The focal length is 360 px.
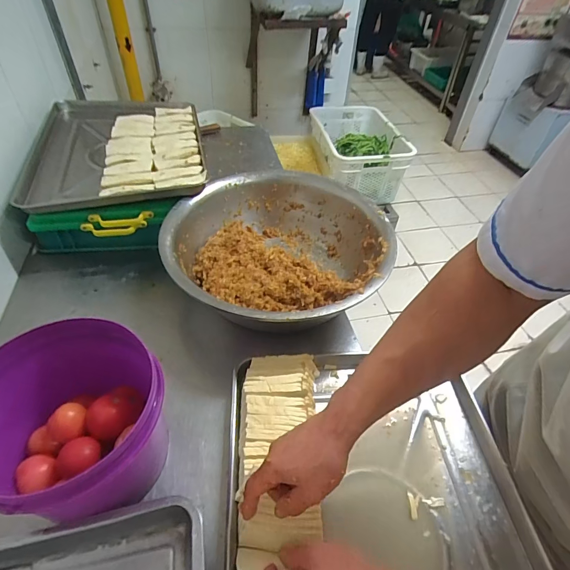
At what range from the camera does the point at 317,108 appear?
94.24 inches

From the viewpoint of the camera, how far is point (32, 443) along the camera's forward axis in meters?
0.509

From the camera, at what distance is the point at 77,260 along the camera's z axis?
855 mm

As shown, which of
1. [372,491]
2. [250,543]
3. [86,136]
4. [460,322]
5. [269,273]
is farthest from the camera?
[86,136]

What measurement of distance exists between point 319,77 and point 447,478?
98.02 inches

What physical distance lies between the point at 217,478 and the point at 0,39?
1333 millimetres

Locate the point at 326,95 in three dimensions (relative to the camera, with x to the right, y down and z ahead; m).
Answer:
(0.273, -1.263, 2.401)

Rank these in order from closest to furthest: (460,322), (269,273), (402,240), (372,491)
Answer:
(460,322) < (372,491) < (269,273) < (402,240)

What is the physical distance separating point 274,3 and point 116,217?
66.62 inches

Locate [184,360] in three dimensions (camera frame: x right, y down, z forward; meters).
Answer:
(-0.194, 0.146, 0.697)

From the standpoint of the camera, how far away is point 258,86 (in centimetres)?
240.1

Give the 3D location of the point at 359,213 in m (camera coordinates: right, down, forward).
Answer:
(0.170, -0.164, 0.828)

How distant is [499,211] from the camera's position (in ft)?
1.170

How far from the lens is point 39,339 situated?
18.99 inches

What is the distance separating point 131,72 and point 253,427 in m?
2.147

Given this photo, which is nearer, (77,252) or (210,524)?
(210,524)

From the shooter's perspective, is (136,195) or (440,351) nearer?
(440,351)

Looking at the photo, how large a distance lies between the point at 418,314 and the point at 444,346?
0.139 ft

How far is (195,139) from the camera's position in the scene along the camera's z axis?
39.96 inches

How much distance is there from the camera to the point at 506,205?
1.134ft

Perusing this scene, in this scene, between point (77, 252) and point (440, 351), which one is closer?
point (440, 351)

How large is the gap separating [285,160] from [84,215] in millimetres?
1605

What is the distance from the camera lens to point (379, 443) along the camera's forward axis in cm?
59.1
